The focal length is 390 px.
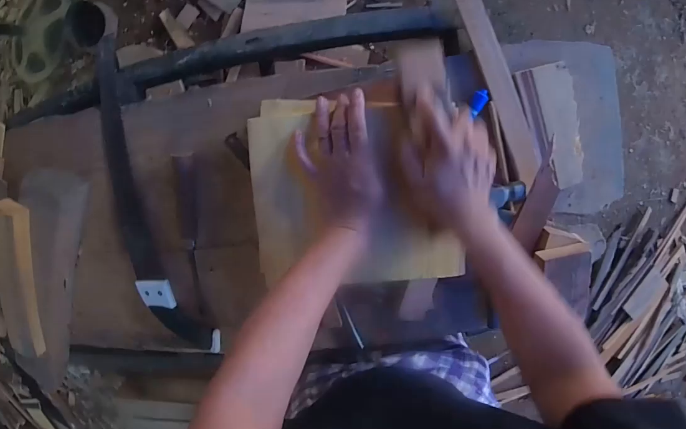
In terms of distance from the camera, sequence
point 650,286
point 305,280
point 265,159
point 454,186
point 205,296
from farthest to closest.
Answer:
1. point 650,286
2. point 205,296
3. point 265,159
4. point 454,186
5. point 305,280

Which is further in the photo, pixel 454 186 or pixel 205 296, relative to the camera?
pixel 205 296

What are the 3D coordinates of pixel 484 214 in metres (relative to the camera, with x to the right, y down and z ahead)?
(0.144, 0.001, 0.376)

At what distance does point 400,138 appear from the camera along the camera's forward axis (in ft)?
1.36

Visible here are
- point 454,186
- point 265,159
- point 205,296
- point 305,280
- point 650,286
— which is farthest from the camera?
point 650,286

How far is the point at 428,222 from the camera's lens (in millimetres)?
422

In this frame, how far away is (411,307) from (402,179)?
0.727 ft

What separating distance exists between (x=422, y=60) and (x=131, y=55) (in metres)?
1.03

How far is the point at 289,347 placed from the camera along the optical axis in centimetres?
30.8

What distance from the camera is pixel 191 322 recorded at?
22.12 inches

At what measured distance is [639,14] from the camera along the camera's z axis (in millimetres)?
1027

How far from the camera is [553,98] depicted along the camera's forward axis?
47.0cm

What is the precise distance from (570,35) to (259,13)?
1050 mm

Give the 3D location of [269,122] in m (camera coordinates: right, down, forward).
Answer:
(-0.086, -0.103, 0.426)

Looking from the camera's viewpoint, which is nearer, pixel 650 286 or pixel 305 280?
pixel 305 280

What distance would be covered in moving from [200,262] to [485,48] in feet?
1.67

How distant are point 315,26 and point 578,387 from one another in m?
0.52

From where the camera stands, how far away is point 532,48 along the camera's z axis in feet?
1.57

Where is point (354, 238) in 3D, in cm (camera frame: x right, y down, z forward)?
(1.1, 2.5, 40.3)

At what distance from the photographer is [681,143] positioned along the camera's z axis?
1158mm

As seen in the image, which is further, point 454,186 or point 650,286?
point 650,286

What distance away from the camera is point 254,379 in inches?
10.62

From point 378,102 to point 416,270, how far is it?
204mm
